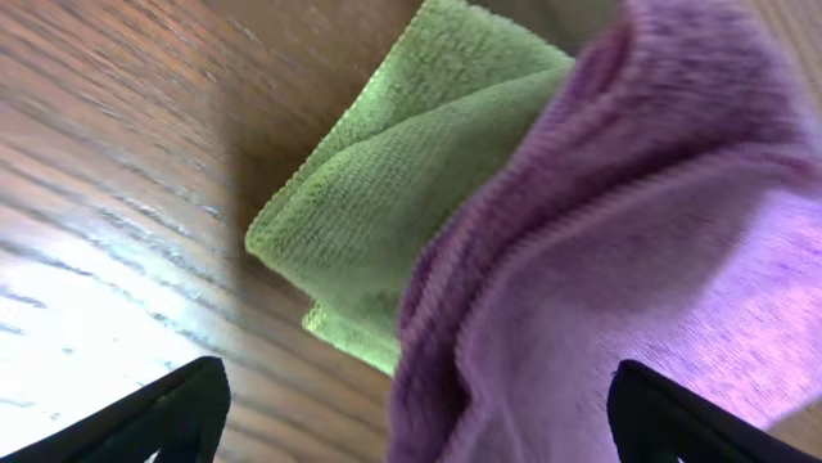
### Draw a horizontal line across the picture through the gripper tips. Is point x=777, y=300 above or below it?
Above

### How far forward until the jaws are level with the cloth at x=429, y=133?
44 mm

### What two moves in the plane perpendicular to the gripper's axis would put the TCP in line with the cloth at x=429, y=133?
Right: 5 mm / up: 46 mm

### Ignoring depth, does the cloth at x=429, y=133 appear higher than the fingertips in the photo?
Yes

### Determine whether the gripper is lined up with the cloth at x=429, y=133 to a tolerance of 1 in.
No

